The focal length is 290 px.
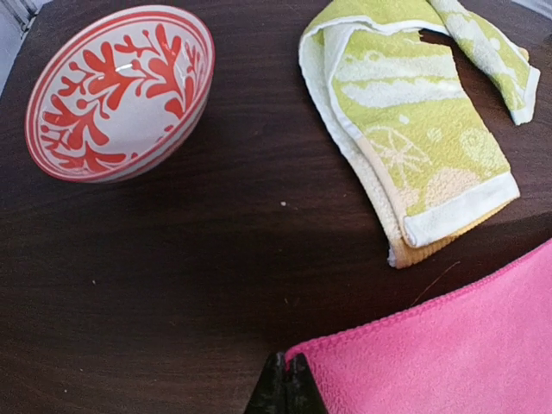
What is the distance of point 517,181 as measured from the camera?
18.5 centimetres

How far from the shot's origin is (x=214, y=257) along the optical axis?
162 millimetres

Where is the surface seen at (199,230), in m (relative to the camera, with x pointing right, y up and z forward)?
(-0.049, -0.009, 0.165)

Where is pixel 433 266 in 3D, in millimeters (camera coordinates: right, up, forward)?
(96, -33, 167)

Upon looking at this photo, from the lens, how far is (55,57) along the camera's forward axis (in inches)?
4.80

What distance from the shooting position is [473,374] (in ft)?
0.46

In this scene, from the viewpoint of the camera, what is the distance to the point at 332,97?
0.18m

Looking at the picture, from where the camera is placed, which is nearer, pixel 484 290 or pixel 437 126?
pixel 484 290

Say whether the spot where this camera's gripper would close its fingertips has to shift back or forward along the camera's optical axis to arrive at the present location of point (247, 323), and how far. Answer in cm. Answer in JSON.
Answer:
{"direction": "forward", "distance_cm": 6.2}

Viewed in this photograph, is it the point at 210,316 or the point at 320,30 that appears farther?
the point at 320,30

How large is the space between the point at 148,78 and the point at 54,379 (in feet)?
0.72

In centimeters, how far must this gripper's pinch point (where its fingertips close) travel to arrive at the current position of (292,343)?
6.4

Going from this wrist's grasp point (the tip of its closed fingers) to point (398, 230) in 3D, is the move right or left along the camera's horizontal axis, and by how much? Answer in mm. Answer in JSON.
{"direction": "right", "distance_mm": 66}

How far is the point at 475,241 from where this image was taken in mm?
172

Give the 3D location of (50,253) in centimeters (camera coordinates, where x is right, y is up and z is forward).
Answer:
(-16.1, -2.6, 15.5)

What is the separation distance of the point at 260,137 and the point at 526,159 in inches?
9.02

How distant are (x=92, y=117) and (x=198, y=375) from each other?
17.4 cm

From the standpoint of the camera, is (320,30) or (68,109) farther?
(320,30)

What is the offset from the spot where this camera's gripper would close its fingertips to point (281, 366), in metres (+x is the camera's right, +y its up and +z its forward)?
(-0.002, 0.006, -0.012)

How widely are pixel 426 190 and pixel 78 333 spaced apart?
24.1cm

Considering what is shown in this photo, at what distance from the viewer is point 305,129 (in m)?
0.18

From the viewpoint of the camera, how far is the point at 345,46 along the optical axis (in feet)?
0.56

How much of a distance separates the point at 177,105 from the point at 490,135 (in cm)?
22.3

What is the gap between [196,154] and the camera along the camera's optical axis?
17.5cm

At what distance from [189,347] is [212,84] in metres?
0.17
